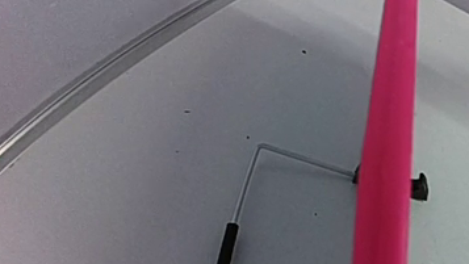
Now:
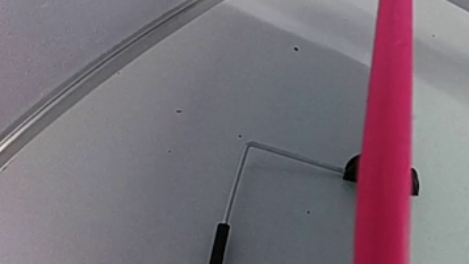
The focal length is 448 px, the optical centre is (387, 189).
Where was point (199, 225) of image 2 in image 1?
[207, 224]
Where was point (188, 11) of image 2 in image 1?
[196, 12]
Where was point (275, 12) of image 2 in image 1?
[282, 15]
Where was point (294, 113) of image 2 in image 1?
[302, 116]
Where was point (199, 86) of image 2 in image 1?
[206, 87]
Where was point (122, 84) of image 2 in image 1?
[130, 84]
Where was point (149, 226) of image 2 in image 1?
[156, 226]
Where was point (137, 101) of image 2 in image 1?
[144, 101]
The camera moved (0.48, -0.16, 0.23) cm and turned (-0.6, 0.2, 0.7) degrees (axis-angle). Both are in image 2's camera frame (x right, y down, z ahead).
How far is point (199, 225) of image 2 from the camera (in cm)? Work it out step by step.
In image 1: (207, 224)
Lens distortion: too large to triangulate
Estimated depth: about 35.7 cm
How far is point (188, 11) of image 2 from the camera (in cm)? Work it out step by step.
In image 1: (196, 12)
Lens distortion: too large to triangulate
Estimated depth: about 52.4 cm
